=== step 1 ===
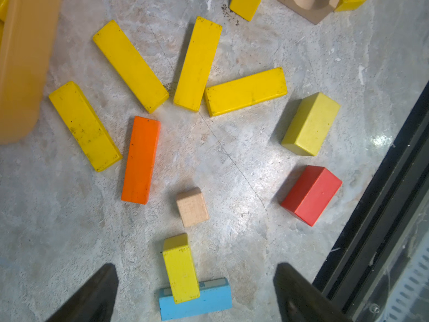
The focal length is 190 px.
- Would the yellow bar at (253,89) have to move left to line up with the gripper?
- Yes.
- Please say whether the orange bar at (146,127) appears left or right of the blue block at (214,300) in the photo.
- Left.
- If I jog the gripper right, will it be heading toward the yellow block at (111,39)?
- No.
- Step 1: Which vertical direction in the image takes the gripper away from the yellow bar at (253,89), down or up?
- Down.
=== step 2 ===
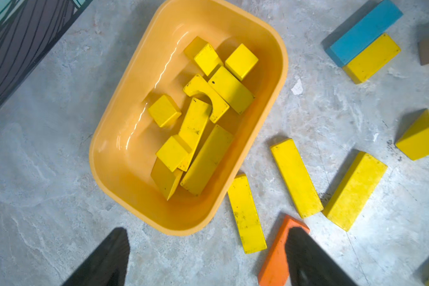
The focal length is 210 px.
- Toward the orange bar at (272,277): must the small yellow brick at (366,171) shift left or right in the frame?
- Left.
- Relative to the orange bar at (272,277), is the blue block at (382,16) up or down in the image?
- Up.
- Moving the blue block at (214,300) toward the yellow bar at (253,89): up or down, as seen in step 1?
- Up.
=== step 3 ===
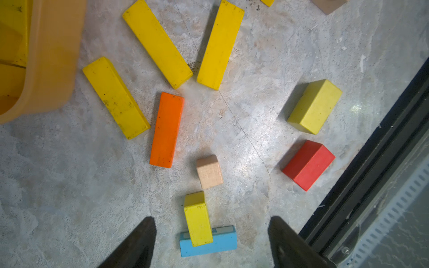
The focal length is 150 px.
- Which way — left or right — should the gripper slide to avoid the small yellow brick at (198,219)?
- Right.
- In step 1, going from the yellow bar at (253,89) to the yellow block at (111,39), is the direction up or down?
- Up.
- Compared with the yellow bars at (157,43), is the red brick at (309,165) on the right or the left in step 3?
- Right.
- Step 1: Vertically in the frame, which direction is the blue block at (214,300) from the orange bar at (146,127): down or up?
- Down.
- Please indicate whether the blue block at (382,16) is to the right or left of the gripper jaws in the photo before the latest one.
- Right.
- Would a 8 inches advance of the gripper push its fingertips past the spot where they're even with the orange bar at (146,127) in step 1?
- Yes.
